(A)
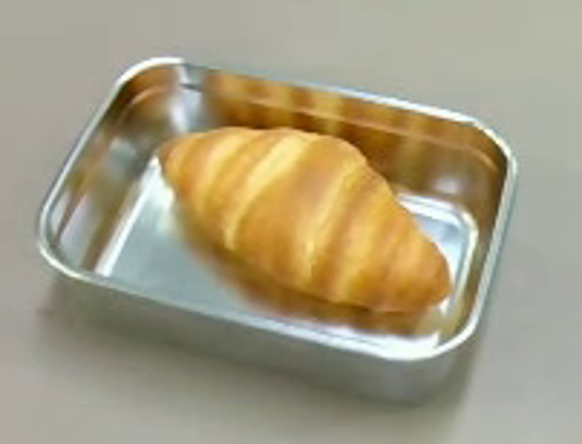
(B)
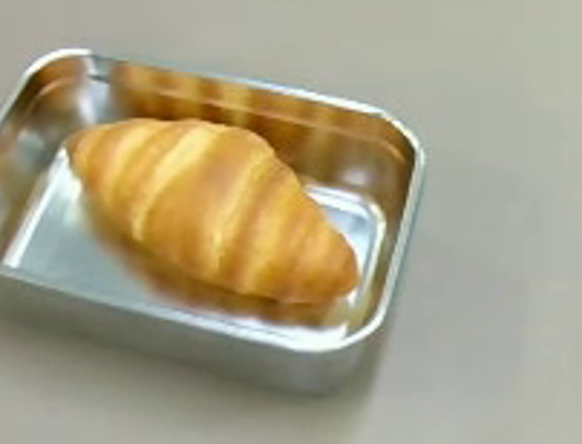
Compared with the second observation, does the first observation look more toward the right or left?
Left

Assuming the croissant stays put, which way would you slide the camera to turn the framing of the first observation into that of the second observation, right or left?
Right

